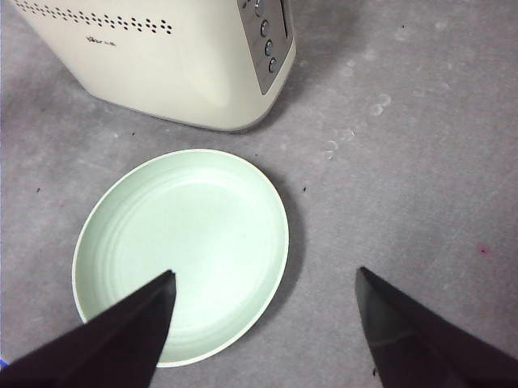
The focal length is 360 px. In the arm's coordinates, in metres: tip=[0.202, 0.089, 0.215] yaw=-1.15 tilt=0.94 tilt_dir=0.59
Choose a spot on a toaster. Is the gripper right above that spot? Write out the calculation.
Toaster: pixel (195, 62)
Where the gripper would land: (321, 359)
Gap right in the picture ~ -0.076 m
Gap up in the picture ~ 0.210 m
Picture right, in the arm's axes = (cos(yaw), sin(yaw)) = (cos(-1.15), sin(-1.15)) = (0.408, -0.913)
Picture up, in the arm's axes = (-sin(yaw), cos(yaw)) = (0.913, 0.408)
Move = gap right * picture right + gap up * picture up = -0.076 * (0.408, -0.913) + 0.210 * (0.913, 0.408) = (0.161, 0.155) m
Goal = tip + move = (0.202, 0.089) + (0.161, 0.155) = (0.363, 0.244) m
Length of the move = sqrt(0.161**2 + 0.155**2) = 0.223 m
Lined up (within 0.02 m)? 0.223 >= 0.02, so no
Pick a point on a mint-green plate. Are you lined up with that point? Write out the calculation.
Mint-green plate: pixel (197, 213)
Where the gripper would land: (321, 359)
Gap right in the picture ~ -0.110 m
Gap up in the picture ~ 0.130 m
Picture right, in the arm's axes = (cos(yaw), sin(yaw)) = (cos(-1.15), sin(-1.15)) = (0.408, -0.913)
Picture up, in the arm's axes = (-sin(yaw), cos(yaw)) = (0.913, 0.408)
Move = gap right * picture right + gap up * picture up = -0.110 * (0.408, -0.913) + 0.130 * (0.913, 0.408) = (0.074, 0.153) m
Goal = tip + move = (0.202, 0.089) + (0.074, 0.153) = (0.276, 0.242) m
Length of the move = sqrt(0.074**2 + 0.153**2) = 0.170 m
Lined up (within 0.02 m)? 0.170 >= 0.02, so no
